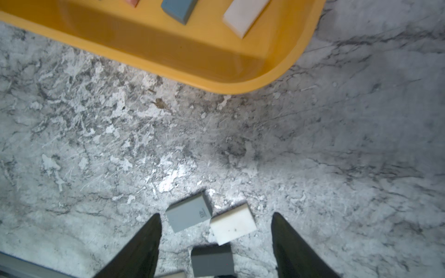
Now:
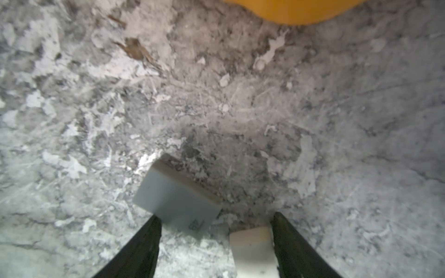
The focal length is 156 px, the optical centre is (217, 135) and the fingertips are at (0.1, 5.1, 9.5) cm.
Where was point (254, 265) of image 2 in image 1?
[229, 225]
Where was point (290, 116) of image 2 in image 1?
[238, 132]
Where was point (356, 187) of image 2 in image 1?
[280, 170]
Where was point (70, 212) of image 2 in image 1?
[121, 191]
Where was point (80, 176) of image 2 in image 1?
[129, 169]
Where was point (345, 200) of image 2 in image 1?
[275, 178]
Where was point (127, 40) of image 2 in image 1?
[156, 99]
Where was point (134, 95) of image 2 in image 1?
[159, 124]
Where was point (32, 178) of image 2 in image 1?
[103, 171]
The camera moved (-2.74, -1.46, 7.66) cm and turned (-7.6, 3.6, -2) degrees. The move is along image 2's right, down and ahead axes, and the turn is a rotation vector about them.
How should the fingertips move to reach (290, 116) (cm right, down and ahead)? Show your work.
In image 1: (238, 132)
Lens distortion: small
Without the rotation = (238, 132) rotated by (7.6, -3.6, 2) degrees = (229, 112)
Parallax in x = 229 - 290 = -61 px
Pixels from centre = 229 - 217 = 12 px
Depth = (focal length * move right - pixels from centre * move ahead) / parallax = (156 * (-2.74) - 12 * 7.66) / (-61) = (-427.44 - 91.92) / (-61) = -519.36 / (-61) = 8.5 cm
Right of the camera = (x - centre x) * depth / focal length = (290 - 217) * 8.5 / 156 = 4.0 cm
Down from the camera = (y - centre y) * depth / focal length = (116 - 135) * 8.5 / 156 = -1.0 cm
Offset = (right, down, depth) - fingertips = (4.0, -1.0, 8.5) - (0.1, 5.1, 9.5) = (3.9, -6.1, -1.0) cm
Is that point where the fingertips would close? no
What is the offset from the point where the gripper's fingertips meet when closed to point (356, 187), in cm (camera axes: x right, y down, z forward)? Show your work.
In image 1: (280, 170)
Lens distortion: small
Without the rotation = (280, 170) rotated by (7.6, -3.6, 2) degrees = (267, 150)
Parallax in x = 267 - 356 = -89 px
Pixels from centre = 267 - 217 = 50 px
Depth = (focal length * move right - pixels from centre * move ahead) / parallax = (156 * (-2.74) - 50 * 7.66) / (-89) = (-427.44 - 383) / (-89) = -810.44 / (-89) = 9.1 cm
Right of the camera: about 8.2 cm
Down from the camera: about 2.9 cm
Offset = (right, down, depth) - fingertips = (8.2, 2.9, 9.1) - (0.1, 5.1, 9.5) = (8.1, -2.2, -0.4) cm
Is that point where the fingertips would close? no
